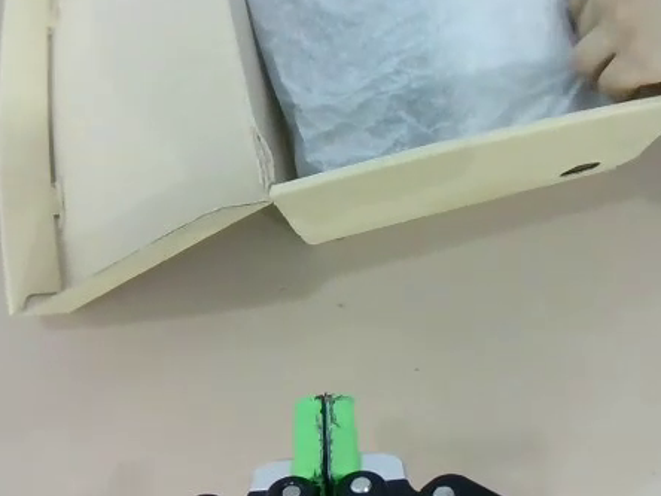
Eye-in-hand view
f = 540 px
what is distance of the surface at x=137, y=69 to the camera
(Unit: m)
0.288 m
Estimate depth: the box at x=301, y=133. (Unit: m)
0.290 m
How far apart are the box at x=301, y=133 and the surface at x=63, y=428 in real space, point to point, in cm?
26.3 cm
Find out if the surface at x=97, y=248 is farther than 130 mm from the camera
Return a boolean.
true
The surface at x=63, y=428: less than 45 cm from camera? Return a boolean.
true
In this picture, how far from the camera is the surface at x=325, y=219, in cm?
27.8 cm
